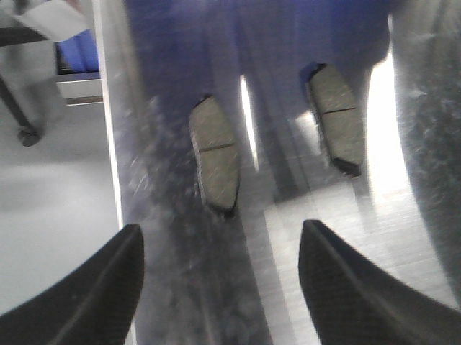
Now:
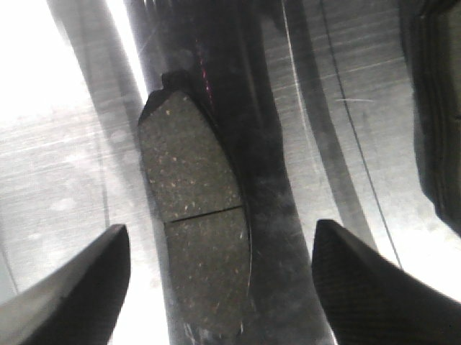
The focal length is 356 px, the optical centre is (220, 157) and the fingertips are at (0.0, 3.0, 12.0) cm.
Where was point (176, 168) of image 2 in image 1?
[206, 126]
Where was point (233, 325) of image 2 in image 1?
[230, 201]
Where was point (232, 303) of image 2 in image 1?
[230, 189]
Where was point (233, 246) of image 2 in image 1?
[230, 161]
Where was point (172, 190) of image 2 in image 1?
[204, 135]
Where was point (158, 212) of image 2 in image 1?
[197, 144]
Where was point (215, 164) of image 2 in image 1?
[224, 125]
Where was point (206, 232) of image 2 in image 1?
[218, 154]
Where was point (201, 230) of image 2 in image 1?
[216, 153]
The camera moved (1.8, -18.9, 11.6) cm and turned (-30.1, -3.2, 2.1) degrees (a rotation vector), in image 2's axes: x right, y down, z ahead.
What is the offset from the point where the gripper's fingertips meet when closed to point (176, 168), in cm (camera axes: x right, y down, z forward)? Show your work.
Same point in image 1: (206, 126)
Lens distortion: small
Without the rotation = (206, 126) rotated by (30.1, 3.2, -2.1) degrees = (220, -93)
Parallax in y = -93 - 168 = -261 px
Pixels from centre = -93 - 157 = -250 px
Depth = (focal length * move down - pixels from centre * move ahead) / parallax = (356 * (-18.9) - (-250) * 11.6) / (-261) = (-6728.4 - (-2900)) / (-261) = -3828.4 / (-261) = 14.7 cm
Right of the camera = (x - centre x) * depth / focal length = (176 - 220) * 14.7 / 356 = -1.8 cm
Down from the camera = (y - centre y) * depth / focal length = (168 - 157) * 14.7 / 356 = 0.5 cm
From the fingertips = (right, down, depth) - fingertips = (-1.8, 0.5, 14.7) - (0.0, 3.0, 12.0) = (-1.8, -2.5, 2.7) cm
Would the fingertips close on that exact spot? no
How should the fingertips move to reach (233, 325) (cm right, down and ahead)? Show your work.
Same point in image 1: (230, 201)
Lens distortion: small
Without the rotation = (230, 201) rotated by (30.1, 3.2, -2.1) degrees = (250, 4)
Parallax in y = 4 - 325 = -321 px
Pixels from centre = 4 - 157 = -153 px
Depth = (focal length * move down - pixels from centre * move ahead) / parallax = (356 * (-18.9) - (-153) * 11.6) / (-321) = (-6728.4 - (-1774.8)) / (-321) = -4953.6 / (-321) = 15.4 cm
Right of the camera = (x - centre x) * depth / focal length = (233 - 220) * 15.4 / 356 = 0.6 cm
Down from the camera = (y - centre y) * depth / focal length = (325 - 157) * 15.4 / 356 = 7.3 cm
From the fingertips = (right, down, depth) - fingertips = (0.6, 7.3, 15.4) - (0.0, 3.0, 12.0) = (0.6, 4.3, 3.4) cm
Would the fingertips close on that exact spot? no
